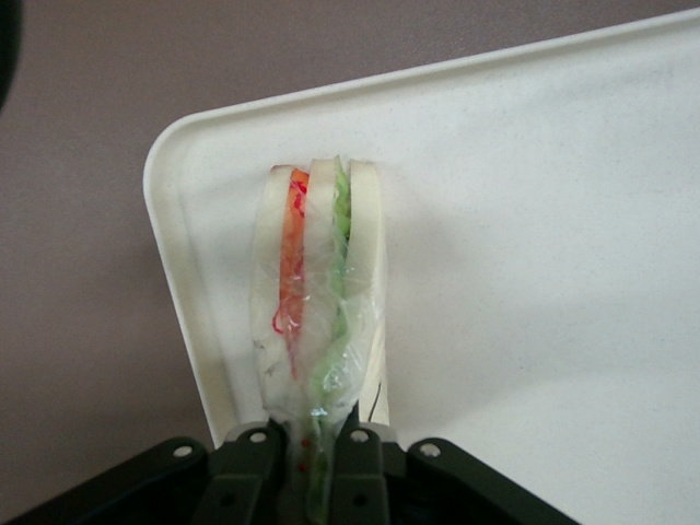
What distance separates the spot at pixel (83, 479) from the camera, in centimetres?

25.8 centimetres

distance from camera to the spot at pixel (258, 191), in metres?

0.201 metres

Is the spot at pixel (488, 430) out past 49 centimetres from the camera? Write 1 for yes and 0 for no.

0

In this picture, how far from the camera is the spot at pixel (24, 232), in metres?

0.223 metres

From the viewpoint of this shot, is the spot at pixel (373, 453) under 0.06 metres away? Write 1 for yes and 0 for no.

0

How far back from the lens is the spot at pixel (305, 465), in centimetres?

11.6 centimetres

